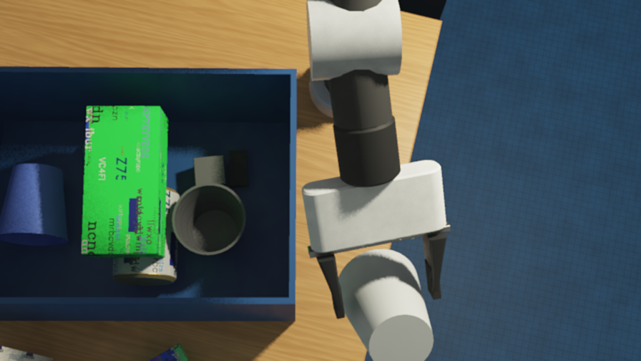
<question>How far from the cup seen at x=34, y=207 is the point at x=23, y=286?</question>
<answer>It comes to 0.115 m.</answer>
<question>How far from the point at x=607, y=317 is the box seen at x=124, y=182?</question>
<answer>It comes to 1.340 m.</answer>
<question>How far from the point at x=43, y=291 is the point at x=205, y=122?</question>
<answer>It comes to 0.289 m.</answer>
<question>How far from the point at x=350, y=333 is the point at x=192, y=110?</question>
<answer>It comes to 0.335 m.</answer>
